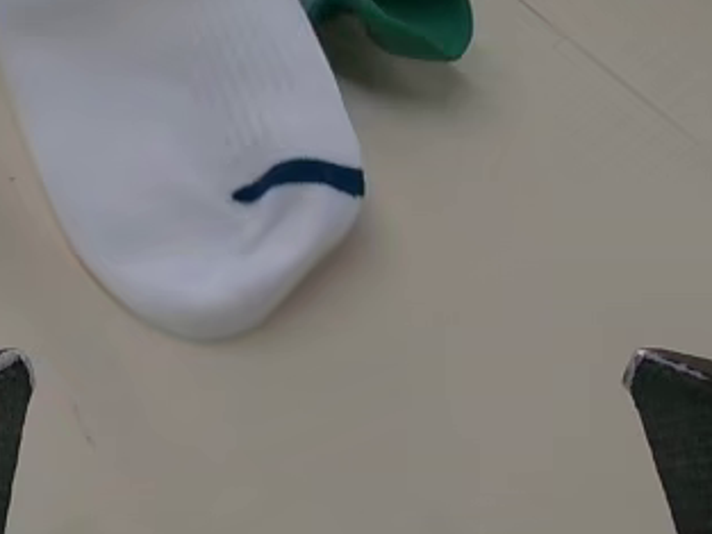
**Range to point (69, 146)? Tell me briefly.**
22.0 centimeters or so.

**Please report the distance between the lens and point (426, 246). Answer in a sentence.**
It's roughly 22.8 centimeters from the lens.

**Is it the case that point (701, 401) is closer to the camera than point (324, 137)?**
yes

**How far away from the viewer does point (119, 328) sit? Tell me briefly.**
Approximately 19.4 centimeters.

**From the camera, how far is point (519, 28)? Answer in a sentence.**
I'd say 30.5 centimeters.

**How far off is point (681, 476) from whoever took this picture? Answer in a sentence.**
It's roughly 9.6 centimeters from the lens.

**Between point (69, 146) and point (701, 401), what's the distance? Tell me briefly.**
Looks like 17.3 centimeters.

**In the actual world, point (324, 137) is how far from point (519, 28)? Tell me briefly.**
About 11.9 centimeters.

